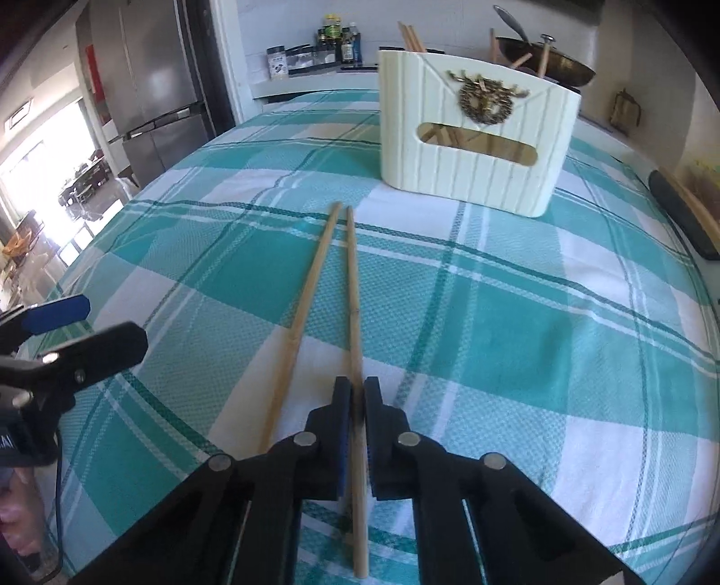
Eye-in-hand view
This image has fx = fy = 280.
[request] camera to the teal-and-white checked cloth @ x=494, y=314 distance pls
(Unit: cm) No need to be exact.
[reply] 15
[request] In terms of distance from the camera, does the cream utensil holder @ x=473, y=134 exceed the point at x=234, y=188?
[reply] No.
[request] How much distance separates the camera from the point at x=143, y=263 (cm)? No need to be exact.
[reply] 20
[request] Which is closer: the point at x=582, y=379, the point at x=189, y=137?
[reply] point at x=582, y=379
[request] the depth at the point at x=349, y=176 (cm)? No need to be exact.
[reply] 24
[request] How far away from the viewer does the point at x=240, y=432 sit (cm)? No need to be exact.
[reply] 12
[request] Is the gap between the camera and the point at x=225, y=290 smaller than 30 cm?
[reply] Yes.
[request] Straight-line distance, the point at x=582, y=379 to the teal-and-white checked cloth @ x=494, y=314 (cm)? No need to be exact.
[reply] 7
